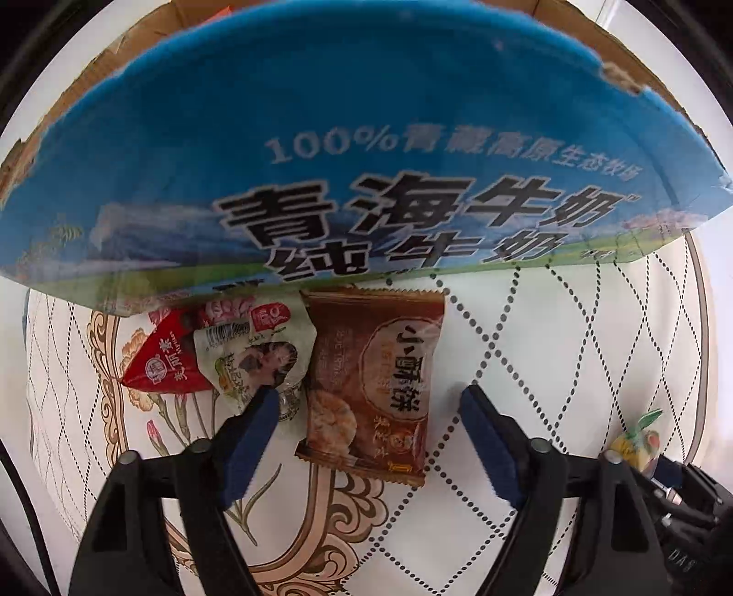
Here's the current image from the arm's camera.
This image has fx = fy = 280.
| the brown snack packet at pixel (370,369) - width (centimetres) | 5.4 |
| the brown snack packet at pixel (370,369) camera range (centimetres) | 11.9 |
